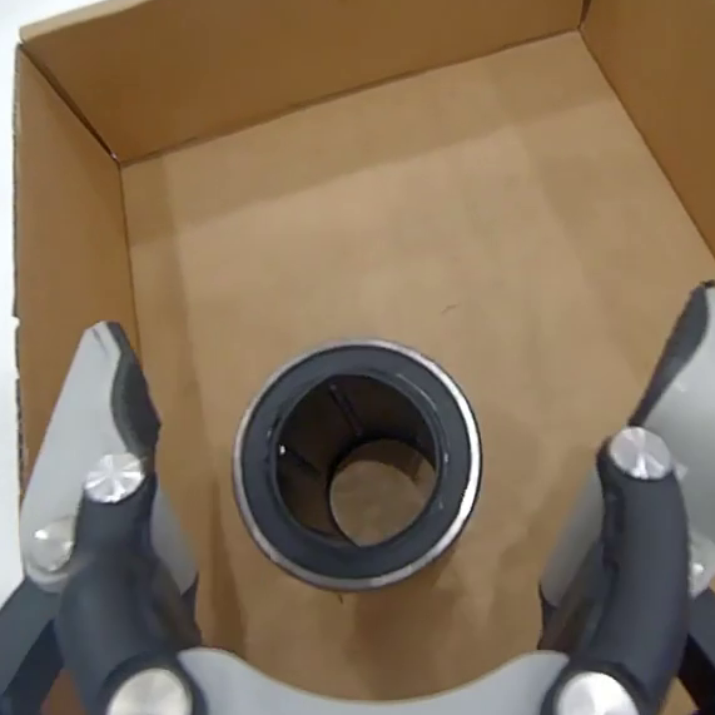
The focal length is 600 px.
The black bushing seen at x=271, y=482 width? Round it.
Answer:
I'd put it at 5 cm.
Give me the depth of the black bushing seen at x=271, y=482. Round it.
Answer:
The depth is 12 cm.
